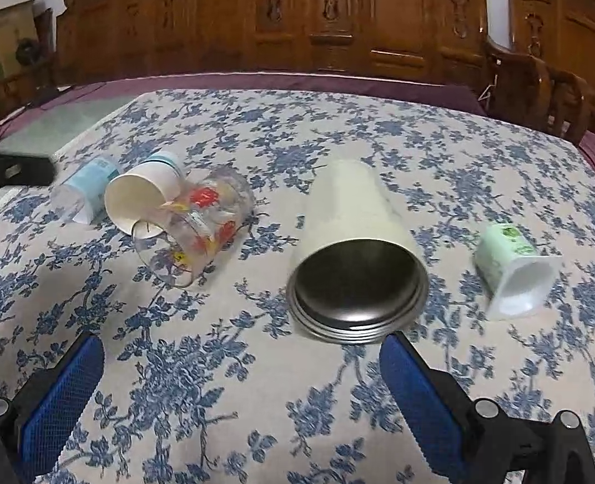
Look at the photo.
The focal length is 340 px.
Tell me if point (356,16) is beyond 80 cm from the camera. yep
How far from the camera would you say point (432,1) is in cm? No need to be exact. 95
Out of the small green cup seen at (516,267) and the blue label seen at (86,189), which is closer in? small green cup
What's the 3D distance the small green cup seen at (516,267) to the blue label seen at (86,189) in cm? No need to be exact. 41
depth from camera for point (282,319)
Measure in cm. No need to be exact. 25
Using depth, how far is point (356,16) from point (295,111) in cm? No need to be exact. 82
Length of the straight line joining point (282,319) and point (432,1) in cm? No need to be exact. 128
